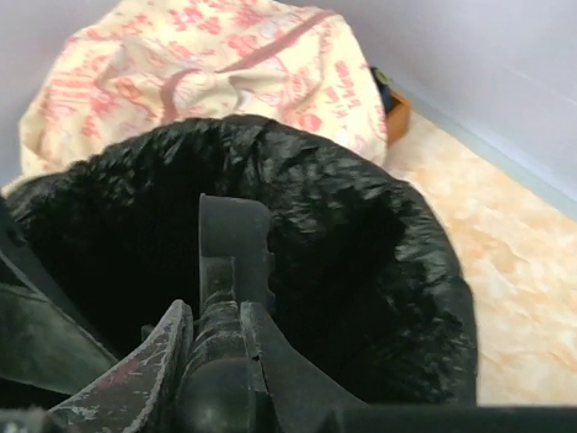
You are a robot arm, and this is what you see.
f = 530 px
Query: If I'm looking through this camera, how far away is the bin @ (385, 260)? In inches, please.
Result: 10.1 inches
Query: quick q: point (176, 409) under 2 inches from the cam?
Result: no
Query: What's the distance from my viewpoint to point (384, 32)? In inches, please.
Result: 26.0 inches
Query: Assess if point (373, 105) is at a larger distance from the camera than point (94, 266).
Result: yes
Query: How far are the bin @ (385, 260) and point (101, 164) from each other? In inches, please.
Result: 6.3 inches
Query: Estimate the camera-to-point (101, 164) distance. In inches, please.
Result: 11.4 inches
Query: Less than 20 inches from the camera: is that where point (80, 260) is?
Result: yes
